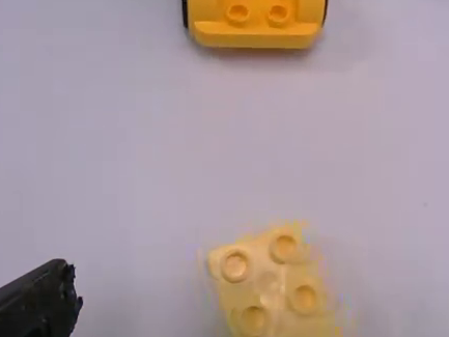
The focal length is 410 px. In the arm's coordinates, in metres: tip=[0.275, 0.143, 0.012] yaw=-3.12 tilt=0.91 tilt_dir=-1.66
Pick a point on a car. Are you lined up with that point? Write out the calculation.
Car: pixel (252, 3)
Spot straight below the gripper: (257, 292)
Offset right in the image ≈ -0.004 m
Offset up in the image ≈ 0.111 m
Image right, in the arm's axes = (cos(yaw), sin(yaw)) = (cos(-3.12), sin(-3.12)) = (-1.000, -0.022)
Image up, in the arm's axes = (-sin(yaw), cos(yaw)) = (0.022, -1.000)
Move = offset right * image right + offset up * image up = -0.004 * (-1.000, -0.022) + 0.111 * (0.022, -1.000) = (0.006, -0.111) m
New position = tip + move = (0.275, 0.143) + (0.006, -0.111) = (0.281, 0.032) m
Length of the move = sqrt(0.006^2 + (-0.111)^2) = 0.111 m
Lined up (within 0.02 m)? 0.111 >= 0.02, so no
